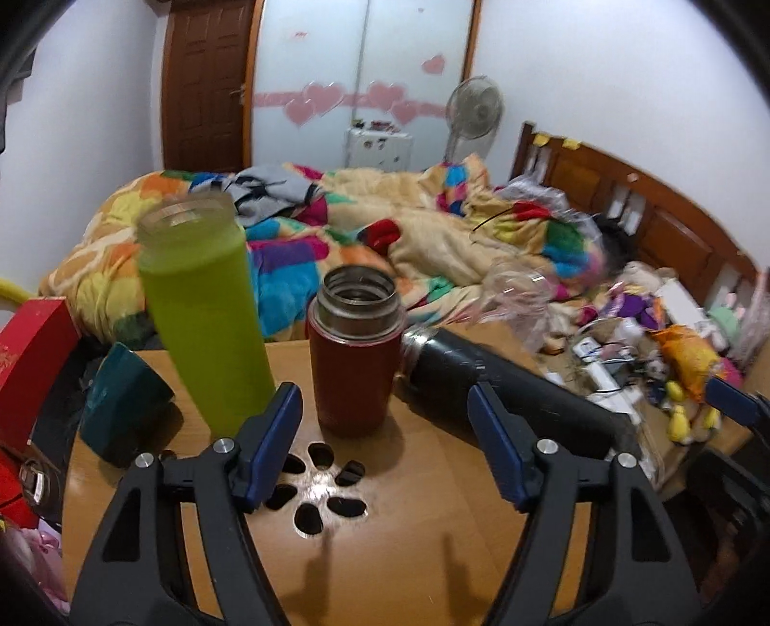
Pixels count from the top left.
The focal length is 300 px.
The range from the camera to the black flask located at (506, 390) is 0.207 m.
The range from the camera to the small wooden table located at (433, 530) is 0.166 m.
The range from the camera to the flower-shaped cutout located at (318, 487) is 0.186 m.
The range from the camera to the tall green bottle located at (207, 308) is 0.121 m.
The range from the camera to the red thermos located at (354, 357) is 0.166 m.
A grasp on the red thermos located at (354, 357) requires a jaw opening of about 0.057 m.
